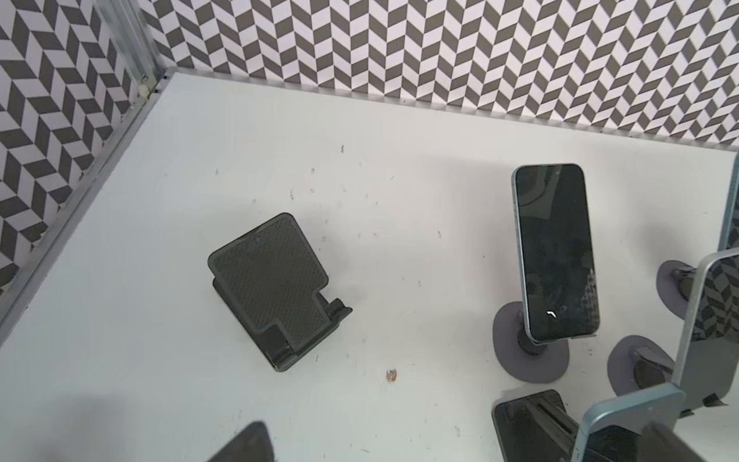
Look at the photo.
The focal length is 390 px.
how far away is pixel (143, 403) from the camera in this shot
37.4 centimeters
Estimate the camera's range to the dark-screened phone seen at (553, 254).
32.3 centimeters
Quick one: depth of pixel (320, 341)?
39.6 centimeters
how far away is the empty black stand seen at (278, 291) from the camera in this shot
33.5 centimeters
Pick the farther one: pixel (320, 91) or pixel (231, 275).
pixel (320, 91)
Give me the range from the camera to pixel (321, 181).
50.9 centimeters
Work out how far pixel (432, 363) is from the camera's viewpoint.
38.1 centimeters
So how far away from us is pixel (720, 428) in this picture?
33.7 centimeters
